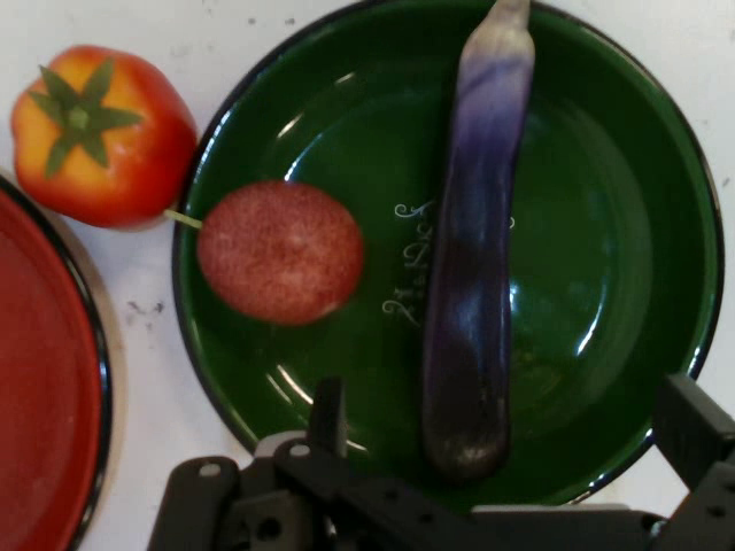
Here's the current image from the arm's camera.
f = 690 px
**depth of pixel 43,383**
about 33 cm

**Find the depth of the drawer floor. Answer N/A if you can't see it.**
N/A

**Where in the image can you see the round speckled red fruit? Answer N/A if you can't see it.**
279,251

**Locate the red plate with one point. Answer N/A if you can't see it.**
47,403

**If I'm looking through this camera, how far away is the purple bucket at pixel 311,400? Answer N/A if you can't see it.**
N/A

